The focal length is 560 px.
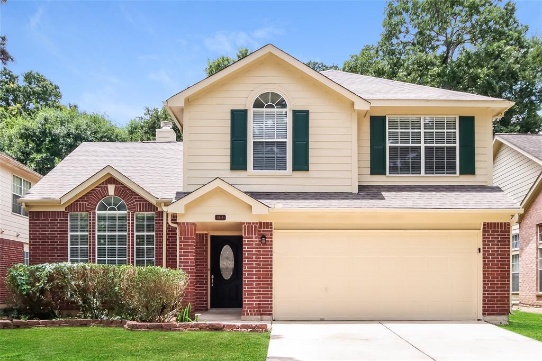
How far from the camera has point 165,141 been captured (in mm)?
20250

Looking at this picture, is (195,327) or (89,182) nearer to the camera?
(195,327)

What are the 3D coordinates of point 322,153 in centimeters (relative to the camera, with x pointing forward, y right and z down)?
(1440, 130, -70)

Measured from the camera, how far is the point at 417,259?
13.7 meters

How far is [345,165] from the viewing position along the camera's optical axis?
1438 centimetres

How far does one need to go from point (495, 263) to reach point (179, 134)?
1029 inches

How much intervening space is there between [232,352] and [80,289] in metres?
5.59

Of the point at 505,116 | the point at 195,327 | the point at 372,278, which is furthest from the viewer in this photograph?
the point at 505,116

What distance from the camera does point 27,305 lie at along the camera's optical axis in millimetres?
13141

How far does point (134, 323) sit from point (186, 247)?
7.55 ft

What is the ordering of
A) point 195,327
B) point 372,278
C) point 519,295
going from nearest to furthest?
point 195,327
point 372,278
point 519,295

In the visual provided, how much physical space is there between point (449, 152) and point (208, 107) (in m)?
6.46

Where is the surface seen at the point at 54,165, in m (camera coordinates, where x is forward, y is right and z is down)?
(32.03, -12.31, -0.83)

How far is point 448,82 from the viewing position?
102ft

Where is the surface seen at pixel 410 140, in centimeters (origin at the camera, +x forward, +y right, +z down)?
(1500, 371, -106)

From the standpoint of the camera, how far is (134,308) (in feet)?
40.7

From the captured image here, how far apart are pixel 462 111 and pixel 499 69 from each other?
1741cm

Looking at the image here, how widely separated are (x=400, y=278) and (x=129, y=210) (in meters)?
7.35

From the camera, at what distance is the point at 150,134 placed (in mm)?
39312

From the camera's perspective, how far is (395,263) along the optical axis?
1370cm

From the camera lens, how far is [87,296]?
1309cm

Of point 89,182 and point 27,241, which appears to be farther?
point 27,241

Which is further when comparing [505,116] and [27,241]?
[505,116]
